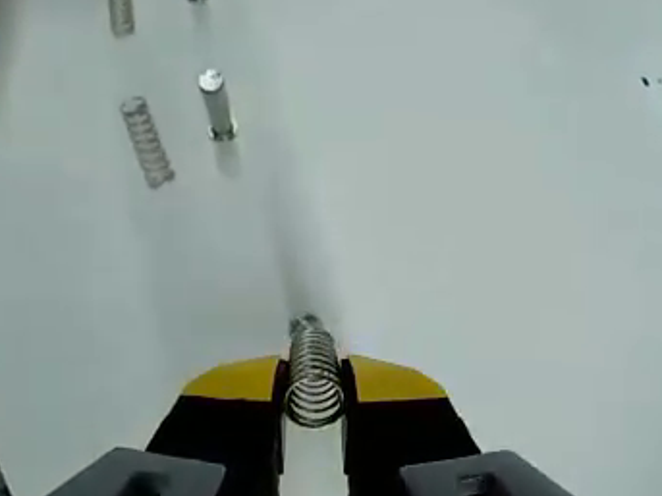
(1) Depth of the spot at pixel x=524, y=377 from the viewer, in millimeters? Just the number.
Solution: 224
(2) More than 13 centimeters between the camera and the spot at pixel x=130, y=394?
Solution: Yep.
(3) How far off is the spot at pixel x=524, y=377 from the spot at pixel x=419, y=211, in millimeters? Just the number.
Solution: 123
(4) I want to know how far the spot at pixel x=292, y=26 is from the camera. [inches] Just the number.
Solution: 9.1
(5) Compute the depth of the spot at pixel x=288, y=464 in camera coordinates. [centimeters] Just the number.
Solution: 19.7
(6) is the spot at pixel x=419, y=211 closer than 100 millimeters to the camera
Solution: Nope.
